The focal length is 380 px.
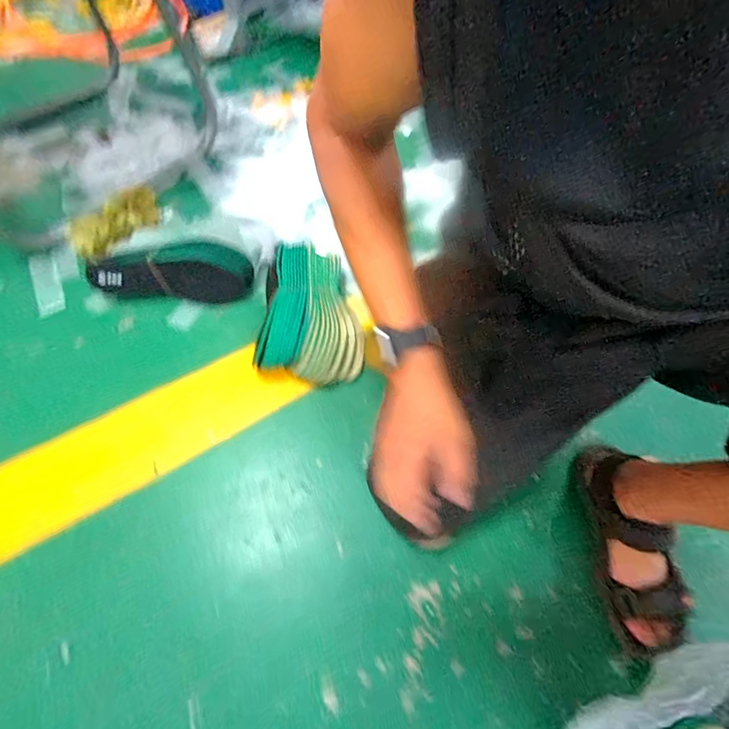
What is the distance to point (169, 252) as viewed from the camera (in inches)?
26.56

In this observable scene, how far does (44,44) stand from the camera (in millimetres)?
1139

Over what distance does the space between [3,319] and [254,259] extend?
0.465 meters

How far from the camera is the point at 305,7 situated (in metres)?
1.230

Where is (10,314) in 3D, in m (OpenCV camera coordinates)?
(-0.649, -0.091, 0.696)

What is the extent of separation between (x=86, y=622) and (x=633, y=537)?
0.743m

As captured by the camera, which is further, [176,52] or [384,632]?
[176,52]

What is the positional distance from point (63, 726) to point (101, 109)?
50.47 inches

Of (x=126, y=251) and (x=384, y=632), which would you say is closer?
(x=384, y=632)

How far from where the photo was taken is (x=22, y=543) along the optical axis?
0.487 m

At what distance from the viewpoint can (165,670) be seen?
466 millimetres

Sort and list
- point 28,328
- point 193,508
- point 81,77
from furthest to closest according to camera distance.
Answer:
point 81,77 → point 28,328 → point 193,508

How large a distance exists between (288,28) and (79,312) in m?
1.152

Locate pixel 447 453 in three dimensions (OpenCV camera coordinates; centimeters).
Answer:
(6.9, 7.3, 31.3)

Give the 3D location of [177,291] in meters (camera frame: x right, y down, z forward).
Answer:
(-0.336, -0.132, 0.684)

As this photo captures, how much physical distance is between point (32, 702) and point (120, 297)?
570 millimetres

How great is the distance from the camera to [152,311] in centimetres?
67.7

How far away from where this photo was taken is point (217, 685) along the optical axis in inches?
18.29

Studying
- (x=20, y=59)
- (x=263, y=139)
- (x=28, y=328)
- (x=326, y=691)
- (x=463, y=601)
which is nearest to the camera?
(x=326, y=691)

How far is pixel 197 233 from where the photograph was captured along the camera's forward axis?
2.338ft

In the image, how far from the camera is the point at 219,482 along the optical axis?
604 mm

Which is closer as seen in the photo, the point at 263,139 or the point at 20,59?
the point at 263,139

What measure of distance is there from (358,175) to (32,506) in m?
0.584
